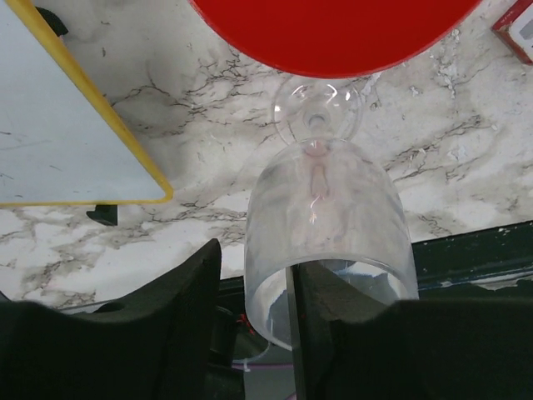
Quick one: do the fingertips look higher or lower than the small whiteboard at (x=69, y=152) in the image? lower
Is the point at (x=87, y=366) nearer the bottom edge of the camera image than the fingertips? yes
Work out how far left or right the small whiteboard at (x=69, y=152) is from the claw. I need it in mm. left 118 mm
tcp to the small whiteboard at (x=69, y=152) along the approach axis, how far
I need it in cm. approximately 7.6 cm
